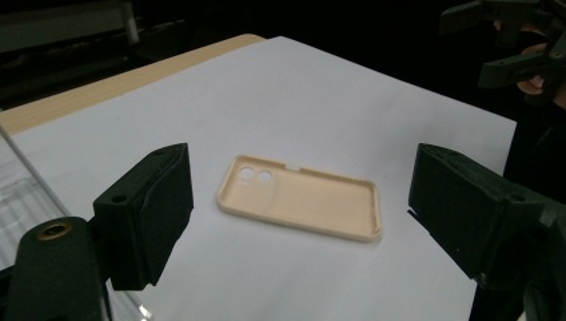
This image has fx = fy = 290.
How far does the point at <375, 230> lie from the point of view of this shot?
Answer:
293 mm.
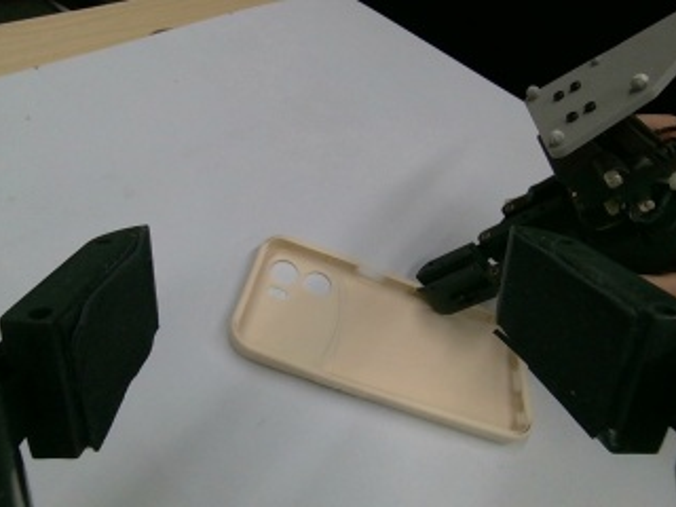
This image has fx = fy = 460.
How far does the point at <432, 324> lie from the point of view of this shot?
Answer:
286 mm.
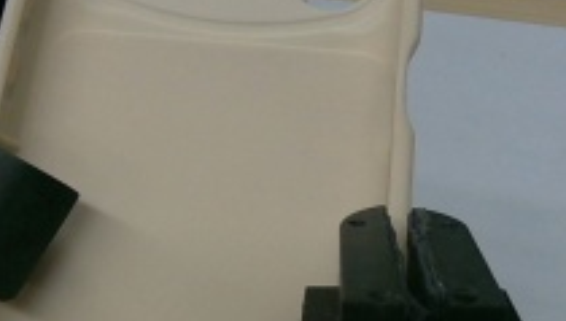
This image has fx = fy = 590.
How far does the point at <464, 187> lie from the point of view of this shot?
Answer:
278 mm.
